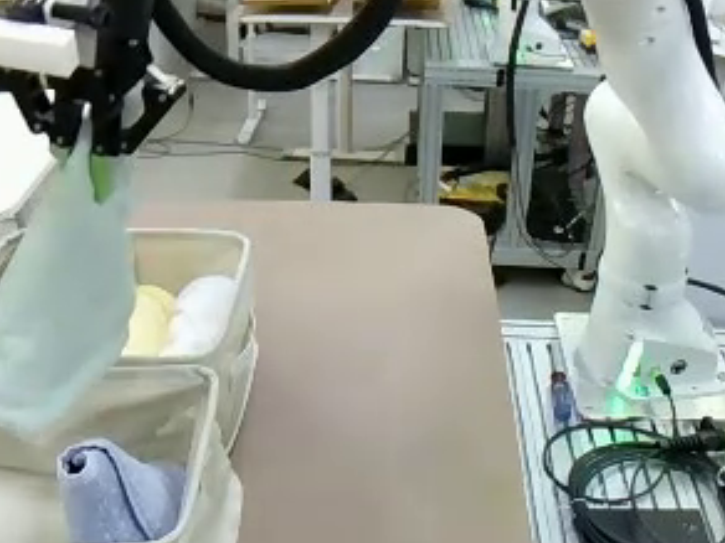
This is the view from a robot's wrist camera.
| farther of the spot at pixel [487, 308] and the spot at pixel [180, 219] | The spot at pixel [180, 219]. |
| farther of the spot at pixel [227, 492] and the spot at pixel [569, 150] | The spot at pixel [569, 150]. |
| estimated depth of the spot at pixel [247, 521] | 0.772 metres. |
| the spot at pixel [366, 90] vs the spot at pixel [316, 452] farther | The spot at pixel [366, 90]. |
| the spot at pixel [247, 521] → the spot at pixel [487, 308] length | 0.432 metres. |
| straight-line distance the spot at pixel [180, 219] to the spot at pixel [227, 492] | 0.578 metres. |
